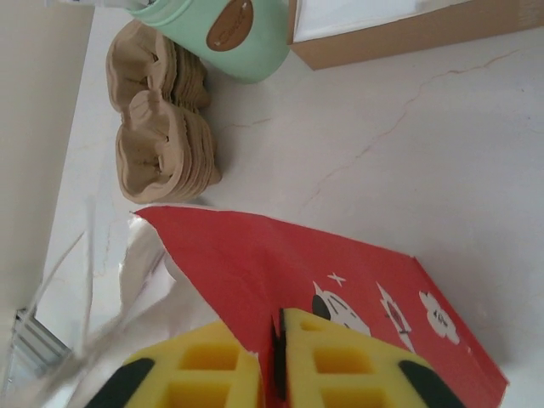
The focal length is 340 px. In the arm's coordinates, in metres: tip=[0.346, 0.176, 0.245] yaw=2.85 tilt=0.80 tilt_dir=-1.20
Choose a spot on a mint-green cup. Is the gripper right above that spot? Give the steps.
Mint-green cup: pixel (236, 34)
Going straight down, the gripper lands at: (416, 274)
Gap right in the image: about -0.139 m
Gap up in the image: about 0.228 m
Image right, in the arm's axes = (cos(yaw), sin(yaw)) = (cos(2.85), sin(2.85)) = (-0.958, 0.287)
Image up, in the arm's axes = (-sin(yaw), cos(yaw)) = (-0.287, -0.958)
Move = gap right * image right + gap up * image up = -0.139 * (-0.958, 0.287) + 0.228 * (-0.287, -0.958) = (0.068, -0.258) m
New position = tip + move = (0.346, 0.176) + (0.068, -0.258) = (0.414, -0.082) m
Length of the move = sqrt(0.068^2 + (-0.258)^2) = 0.267 m
Lined up (within 0.02 m)? 0.267 >= 0.02, so no
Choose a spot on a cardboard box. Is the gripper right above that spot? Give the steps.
Cardboard box: pixel (477, 19)
Going straight down, the gripper lands at: (416, 274)
Gap right in the image: about 0.058 m
Gap up in the image: about 0.195 m
Image right, in the arm's axes = (cos(yaw), sin(yaw)) = (cos(2.85), sin(2.85)) = (-0.958, 0.287)
Image up, in the arm's axes = (-sin(yaw), cos(yaw)) = (-0.287, -0.958)
Move = gap right * image right + gap up * image up = 0.058 * (-0.958, 0.287) + 0.195 * (-0.287, -0.958) = (-0.112, -0.170) m
New position = tip + move = (0.346, 0.176) + (-0.112, -0.170) = (0.234, 0.006) m
Length of the move = sqrt((-0.112)^2 + (-0.170)^2) = 0.204 m
Lined up (within 0.02 m)? 0.204 >= 0.02, so no
